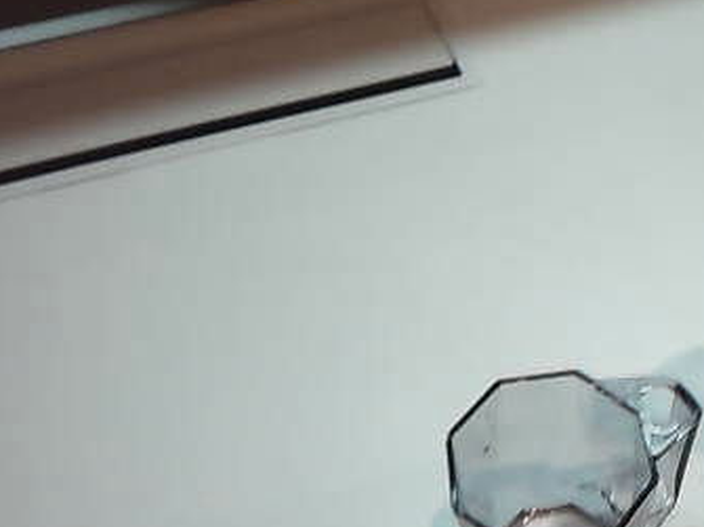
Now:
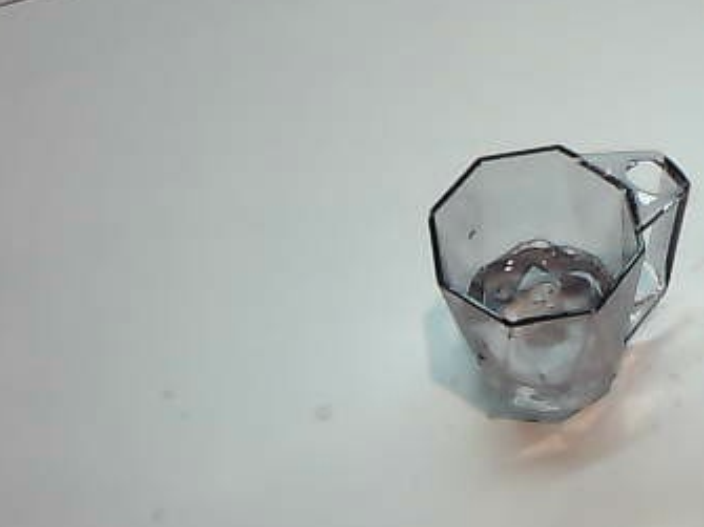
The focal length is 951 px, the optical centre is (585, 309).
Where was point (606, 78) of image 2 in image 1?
[615, 283]
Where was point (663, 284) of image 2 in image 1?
[671, 499]
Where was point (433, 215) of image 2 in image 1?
[451, 437]
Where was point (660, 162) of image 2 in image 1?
[673, 388]
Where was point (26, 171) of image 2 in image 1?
[46, 359]
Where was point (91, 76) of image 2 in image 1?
[118, 266]
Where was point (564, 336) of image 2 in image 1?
out of view
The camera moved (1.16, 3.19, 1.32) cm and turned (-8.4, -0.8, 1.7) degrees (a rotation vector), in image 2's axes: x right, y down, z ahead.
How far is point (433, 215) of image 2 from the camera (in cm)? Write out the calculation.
Match in image 1: (451, 437)
Lens distortion: small
With the camera's turn undone = (451, 437) rotated by (8.4, 0.8, -1.7) degrees = (467, 300)
Parallax in y = 300 - 215 = 85 px
Pixels from centre = 300 - 309 = -9 px
Depth = (focal length × move down - pixels from centre × move ahead) / parallax = (951 × 3.19 - (-9) × 1.32) / 85 = (3033.69 - (-11.88)) / 85 = 3045.57 / 85 = 35.8 cm
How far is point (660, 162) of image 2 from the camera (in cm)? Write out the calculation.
Match in image 1: (673, 388)
Lens distortion: small
With the camera's turn undone = (673, 388) rotated by (8.4, 0.8, -1.7) degrees = (687, 245)
Parallax in y = 245 - 162 = 83 px
Pixels from centre = 245 - 309 = -64 px
Depth = (focal length × move down - pixels from centre × move ahead) / parallax = (951 × 3.19 - (-64) × 1.32) / 83 = (3033.69 - (-84.48)) / 83 = 3118.17 / 83 = 37.6 cm
